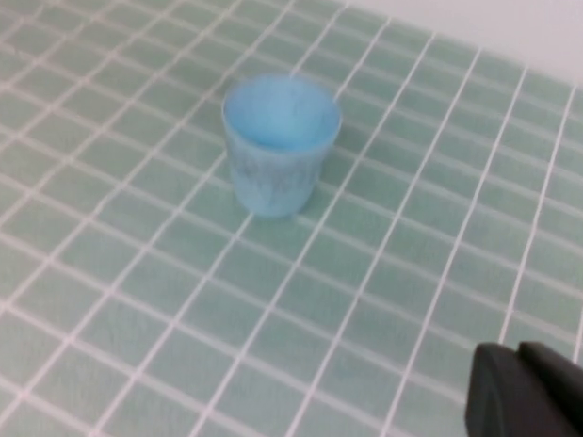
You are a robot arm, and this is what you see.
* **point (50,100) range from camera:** 0.45 meters
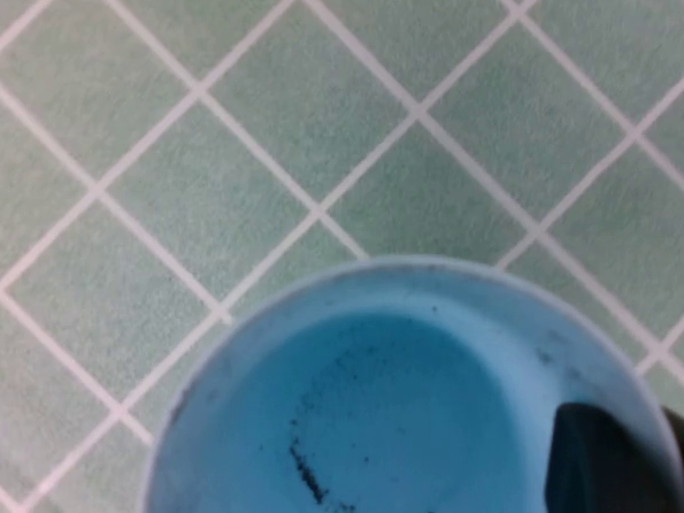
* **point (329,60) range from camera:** 0.19 meters
